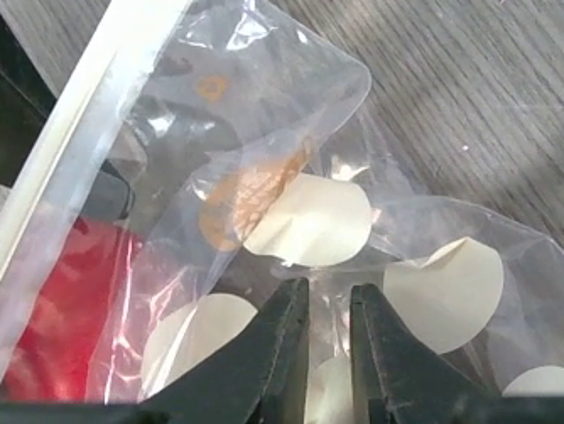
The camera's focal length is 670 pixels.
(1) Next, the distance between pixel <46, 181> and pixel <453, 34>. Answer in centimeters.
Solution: 10.5 cm
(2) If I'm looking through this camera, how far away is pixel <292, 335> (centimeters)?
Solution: 10.9 cm
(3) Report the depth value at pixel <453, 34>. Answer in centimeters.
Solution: 16.8 cm
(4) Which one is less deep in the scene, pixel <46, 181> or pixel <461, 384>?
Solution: pixel <461, 384>
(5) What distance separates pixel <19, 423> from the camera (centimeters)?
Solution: 3.5 cm
